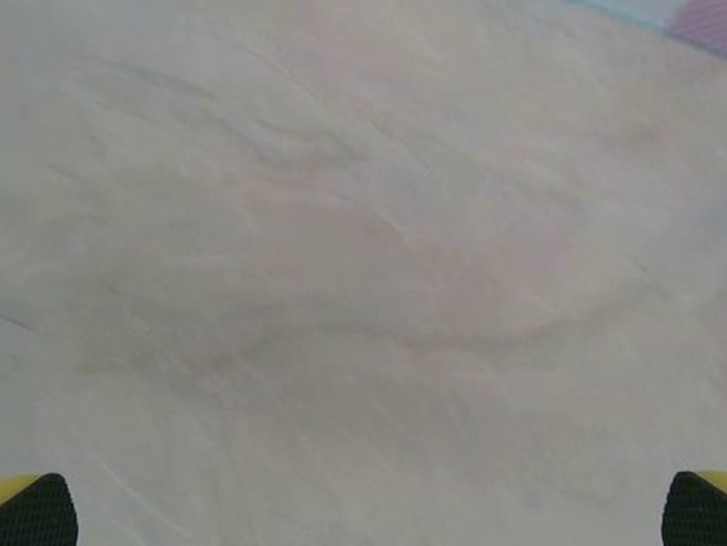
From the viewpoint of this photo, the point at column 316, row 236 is 34 cm away.
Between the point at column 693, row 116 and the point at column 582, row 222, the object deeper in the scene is the point at column 693, row 116.
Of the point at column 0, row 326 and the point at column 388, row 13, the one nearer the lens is the point at column 0, row 326.
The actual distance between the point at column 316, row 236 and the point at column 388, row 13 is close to 21 cm.
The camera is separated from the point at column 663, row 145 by 45 cm.
